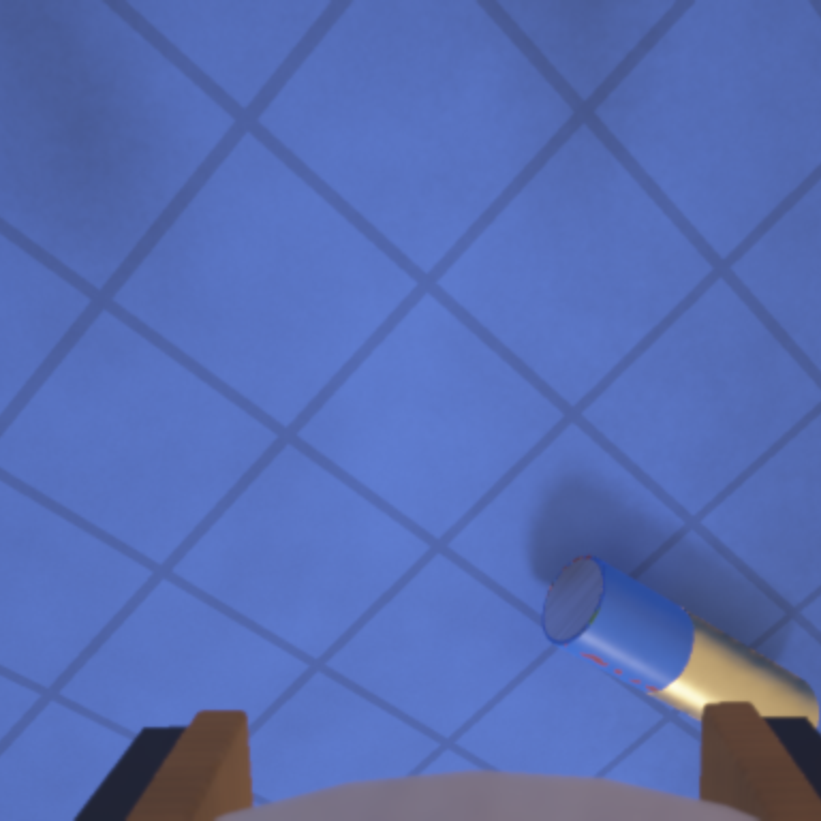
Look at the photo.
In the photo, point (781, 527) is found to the right of the gripper.
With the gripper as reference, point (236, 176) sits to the left.
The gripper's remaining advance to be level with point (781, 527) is 0.072 m.
